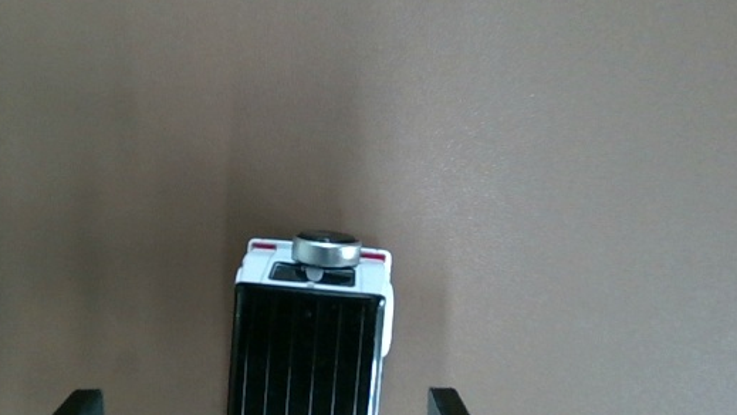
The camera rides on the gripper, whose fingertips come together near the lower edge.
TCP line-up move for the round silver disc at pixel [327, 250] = 1.8 centimetres right, 4.5 centimetres up
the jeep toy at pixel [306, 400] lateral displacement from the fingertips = 1.2 centimetres right
